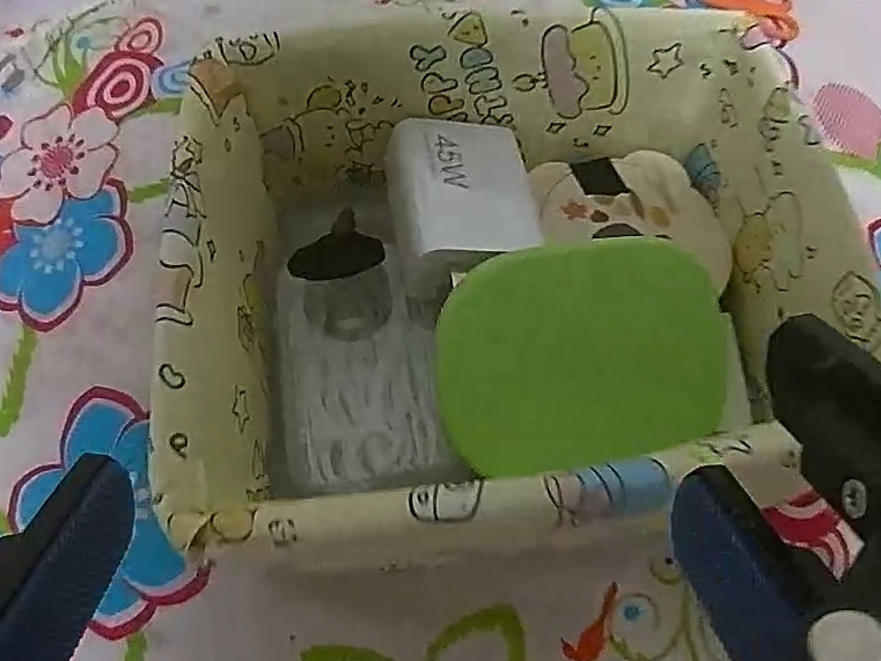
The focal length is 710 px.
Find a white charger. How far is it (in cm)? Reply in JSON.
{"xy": [462, 205], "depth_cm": 22.6}
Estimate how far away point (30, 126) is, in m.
0.34
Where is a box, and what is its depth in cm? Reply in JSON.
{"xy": [283, 117], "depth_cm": 24.5}
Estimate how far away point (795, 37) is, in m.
0.35
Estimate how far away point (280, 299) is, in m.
0.26
